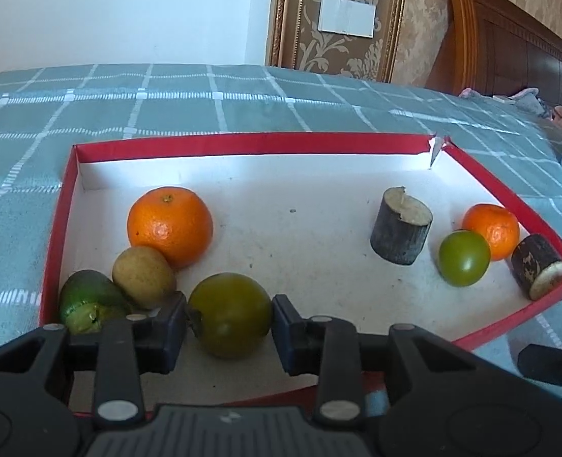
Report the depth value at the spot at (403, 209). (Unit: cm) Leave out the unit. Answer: 22.1
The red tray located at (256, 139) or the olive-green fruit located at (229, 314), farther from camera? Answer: red tray
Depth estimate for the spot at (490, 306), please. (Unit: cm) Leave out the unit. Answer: 20.9
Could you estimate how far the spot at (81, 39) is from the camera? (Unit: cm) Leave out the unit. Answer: 62.9
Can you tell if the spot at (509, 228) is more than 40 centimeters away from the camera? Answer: nope
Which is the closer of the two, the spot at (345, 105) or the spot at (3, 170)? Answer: spot at (3, 170)
